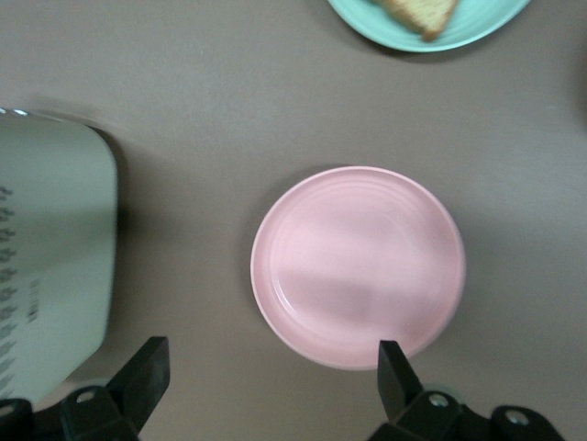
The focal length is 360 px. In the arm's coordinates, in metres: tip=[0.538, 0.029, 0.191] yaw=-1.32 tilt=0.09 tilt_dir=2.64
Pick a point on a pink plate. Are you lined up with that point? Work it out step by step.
Pink plate: at (358, 261)
Going straight down, the gripper lands at: (297, 256)
Offset right in the picture ≈ 0.060 m
Offset up in the picture ≈ -0.006 m
Picture right, in the arm's axes = (cos(yaw), sin(yaw)) = (cos(-1.32), sin(-1.32)) = (0.248, -0.969)
Picture up, in the arm's axes = (-sin(yaw), cos(yaw)) = (0.969, 0.248)
Move = offset right × picture right + offset up × picture up = 0.060 × (0.248, -0.969) + (-0.006) × (0.969, 0.248) = (0.009, -0.060) m
New position = tip + move = (0.538, 0.029) + (0.009, -0.060) = (0.547, -0.031) m
Length of the move = √(0.009² + (-0.060)²) = 0.061 m
Lined up (within 0.02 m)? 0.061 ≥ 0.02, so no
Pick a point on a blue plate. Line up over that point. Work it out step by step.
Blue plate: at (475, 18)
Going straight down, the gripper lands at: (297, 256)
Offset right in the picture ≈ 0.157 m
Offset up in the picture ≈ 0.212 m
Picture right, in the arm's axes = (cos(yaw), sin(yaw)) = (cos(-1.32), sin(-1.32)) = (0.248, -0.969)
Picture up, in the arm's axes = (-sin(yaw), cos(yaw)) = (0.969, 0.248)
Move = offset right × picture right + offset up × picture up = 0.157 × (0.248, -0.969) + 0.212 × (0.969, 0.248) = (0.244, -0.100) m
New position = tip + move = (0.538, 0.029) + (0.244, -0.100) = (0.782, -0.071) m
Length of the move = √(0.244² + (-0.100)²) = 0.264 m
Lined up before the move (within 0.02 m)? 0.264 ≥ 0.02, so no
